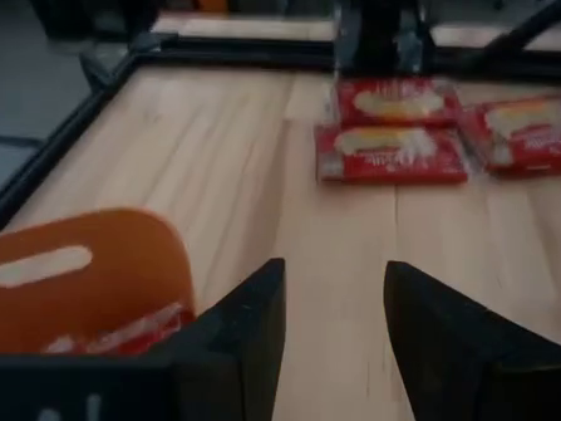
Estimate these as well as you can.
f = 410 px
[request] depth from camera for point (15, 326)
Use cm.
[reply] Looks like 28.9 cm.
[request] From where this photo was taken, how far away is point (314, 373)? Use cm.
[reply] 29.8 cm.
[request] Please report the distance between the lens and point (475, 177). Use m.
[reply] The camera is 0.429 m from point (475, 177).
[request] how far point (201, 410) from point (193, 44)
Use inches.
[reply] Approximately 26.8 in.
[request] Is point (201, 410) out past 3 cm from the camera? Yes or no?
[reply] yes
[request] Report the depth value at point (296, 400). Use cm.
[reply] It's 28.7 cm away.
